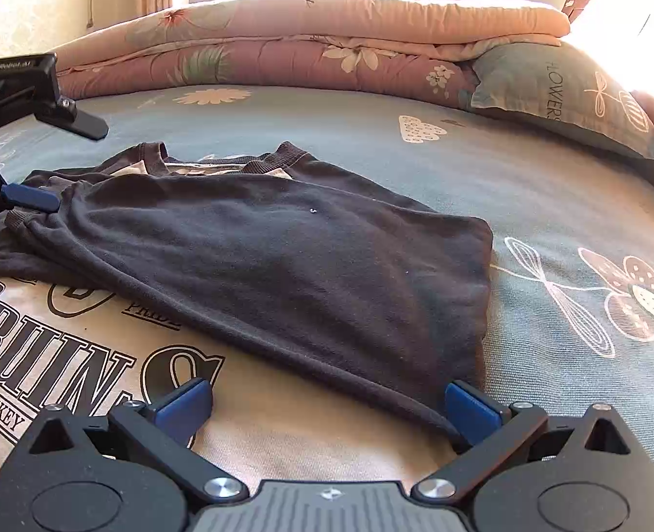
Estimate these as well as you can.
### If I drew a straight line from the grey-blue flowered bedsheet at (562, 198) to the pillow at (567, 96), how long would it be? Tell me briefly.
Approximately 12.3 inches.

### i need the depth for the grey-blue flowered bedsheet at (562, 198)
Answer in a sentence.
It's roughly 13.6 inches from the lens.

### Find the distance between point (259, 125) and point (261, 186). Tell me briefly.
About 9.0 inches, straight-line.

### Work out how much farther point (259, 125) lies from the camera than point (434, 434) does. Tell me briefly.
12.6 inches farther.

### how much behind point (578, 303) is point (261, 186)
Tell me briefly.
Something like 2.1 inches.

